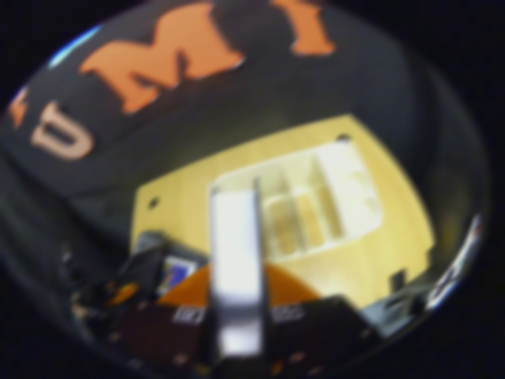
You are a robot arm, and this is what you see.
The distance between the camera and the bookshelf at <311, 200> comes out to 49 cm.
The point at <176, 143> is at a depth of 56 cm.
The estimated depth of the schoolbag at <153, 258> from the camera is 38 cm.
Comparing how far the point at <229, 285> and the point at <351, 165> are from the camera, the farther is the point at <351, 165>.
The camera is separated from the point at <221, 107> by 47 cm.
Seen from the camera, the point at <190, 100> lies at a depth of 40 cm.
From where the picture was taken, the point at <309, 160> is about 40 cm away.
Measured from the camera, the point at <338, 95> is 49 cm away.
